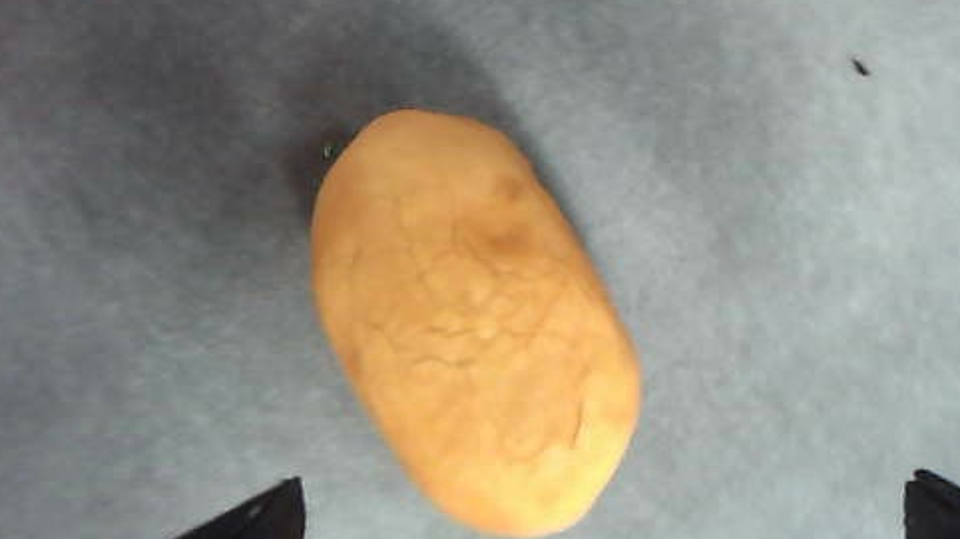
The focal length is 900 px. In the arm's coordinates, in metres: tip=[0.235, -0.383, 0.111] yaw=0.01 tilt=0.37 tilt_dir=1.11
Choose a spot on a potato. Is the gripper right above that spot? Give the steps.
Potato: at (479, 337)
Where the gripper would land: (569, 454)
Error right in the picture ≈ -0.017 m
Error up in the picture ≈ 0.023 m
Picture right, in the arm's axes = (cos(yaw), sin(yaw)) = (cos(0.01), sin(0.01)) = (1.000, 0.010)
Picture up, in the arm's axes = (-sin(yaw), cos(yaw)) = (-0.010, 1.000)
Move = error right · picture right + error up · picture up = -0.017 · (1.000, 0.010) + 0.023 · (-0.010, 1.000) = (-0.017, 0.023) m
Goal = tip + move = (0.235, -0.383) + (-0.017, 0.023) = (0.218, -0.360) m
Distance to move = √((-0.017)² + 0.023²) = 0.029 m
Lined up (within 0.02 m)? 0.029 ≥ 0.02, so no
